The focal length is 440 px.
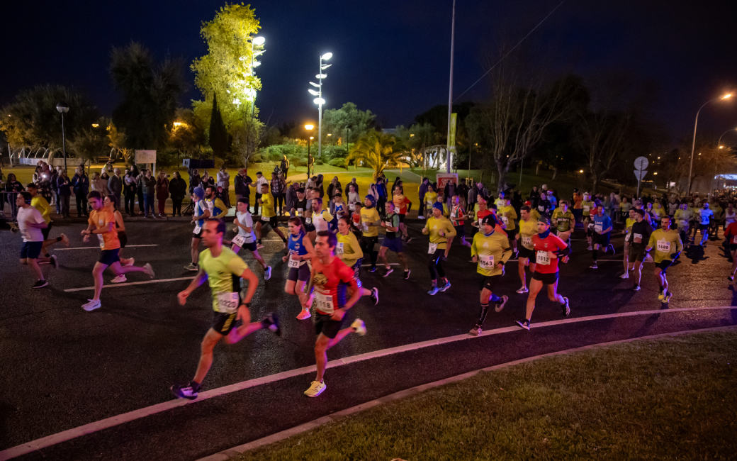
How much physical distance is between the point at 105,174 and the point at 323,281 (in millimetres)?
16677

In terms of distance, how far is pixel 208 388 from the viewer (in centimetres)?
522

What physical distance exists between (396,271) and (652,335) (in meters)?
5.72

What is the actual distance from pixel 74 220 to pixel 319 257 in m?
15.4

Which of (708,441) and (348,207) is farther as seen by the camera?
(348,207)

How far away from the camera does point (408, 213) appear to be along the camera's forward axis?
22.9 metres

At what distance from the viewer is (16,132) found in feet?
143

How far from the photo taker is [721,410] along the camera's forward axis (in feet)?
16.2

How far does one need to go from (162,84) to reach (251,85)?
25.1 feet

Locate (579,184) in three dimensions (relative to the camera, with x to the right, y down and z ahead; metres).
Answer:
(22.27, -4.90, 46.78)

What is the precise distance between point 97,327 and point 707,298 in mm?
12288

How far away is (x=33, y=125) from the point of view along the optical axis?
141 ft

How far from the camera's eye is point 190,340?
259 inches

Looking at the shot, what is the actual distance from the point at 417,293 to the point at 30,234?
7569 mm

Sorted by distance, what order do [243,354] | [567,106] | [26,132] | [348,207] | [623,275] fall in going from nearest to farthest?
[243,354] < [623,275] < [348,207] < [567,106] < [26,132]

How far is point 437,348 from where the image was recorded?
6.59 metres

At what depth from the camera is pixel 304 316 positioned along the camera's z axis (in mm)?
7668

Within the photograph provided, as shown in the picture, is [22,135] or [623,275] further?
[22,135]

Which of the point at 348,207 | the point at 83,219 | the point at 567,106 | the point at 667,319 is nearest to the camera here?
the point at 667,319

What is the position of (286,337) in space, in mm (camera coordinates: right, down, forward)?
(-1265, 1649, 6848)

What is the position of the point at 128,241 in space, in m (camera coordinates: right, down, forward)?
(-7.36, 0.34, 13.59)

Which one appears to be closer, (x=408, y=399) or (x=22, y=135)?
(x=408, y=399)

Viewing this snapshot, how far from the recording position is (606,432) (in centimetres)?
446
